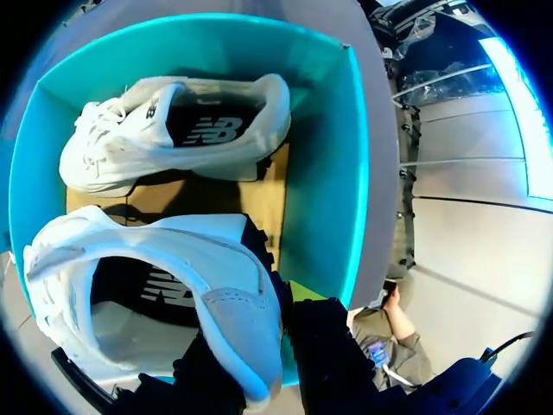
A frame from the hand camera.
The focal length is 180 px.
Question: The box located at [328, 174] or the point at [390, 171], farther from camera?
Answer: the point at [390, 171]

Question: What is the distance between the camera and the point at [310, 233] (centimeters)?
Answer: 16.2 centimeters

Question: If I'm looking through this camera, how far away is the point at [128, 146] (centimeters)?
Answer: 9.3 centimeters

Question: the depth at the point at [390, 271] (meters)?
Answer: 0.792 meters

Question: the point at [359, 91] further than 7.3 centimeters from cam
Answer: yep

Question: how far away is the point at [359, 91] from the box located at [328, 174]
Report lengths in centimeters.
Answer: 7.0 centimeters

